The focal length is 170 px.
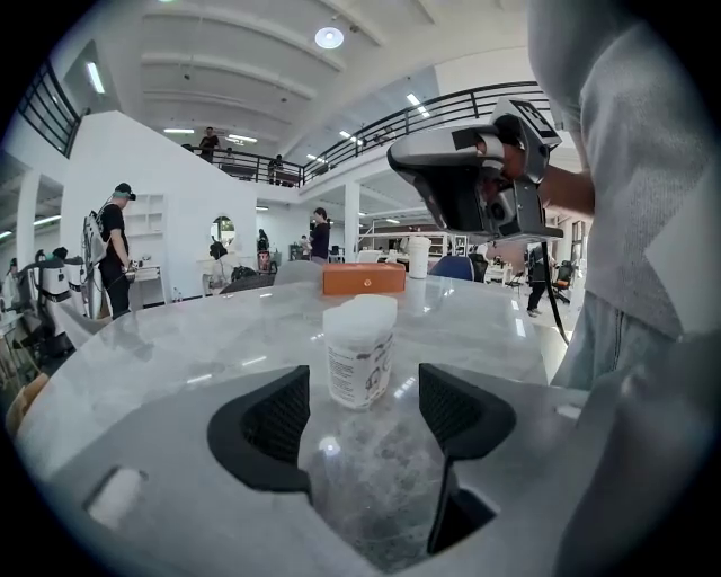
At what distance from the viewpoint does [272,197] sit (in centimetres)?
431.1

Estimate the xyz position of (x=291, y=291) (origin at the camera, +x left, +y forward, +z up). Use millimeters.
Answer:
(223, 500, -25)

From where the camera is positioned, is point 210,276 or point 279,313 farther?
point 210,276

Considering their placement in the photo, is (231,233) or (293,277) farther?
(231,233)

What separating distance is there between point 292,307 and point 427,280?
0.57 m

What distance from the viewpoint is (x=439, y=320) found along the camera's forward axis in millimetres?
306

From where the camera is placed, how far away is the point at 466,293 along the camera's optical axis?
510mm

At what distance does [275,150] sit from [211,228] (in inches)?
250.03

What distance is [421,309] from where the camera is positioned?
0.37m

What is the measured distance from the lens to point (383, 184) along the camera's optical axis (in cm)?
422.2

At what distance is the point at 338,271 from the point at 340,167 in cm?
402.3

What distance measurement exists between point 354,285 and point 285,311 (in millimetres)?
197

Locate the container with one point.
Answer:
(361,351)

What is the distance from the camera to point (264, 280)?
1085mm

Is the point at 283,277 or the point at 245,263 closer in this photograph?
the point at 283,277

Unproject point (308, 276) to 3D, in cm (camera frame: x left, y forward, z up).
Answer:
(31.3, 92.9, 3.6)

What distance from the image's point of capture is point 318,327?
283 mm

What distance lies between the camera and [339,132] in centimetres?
552.0
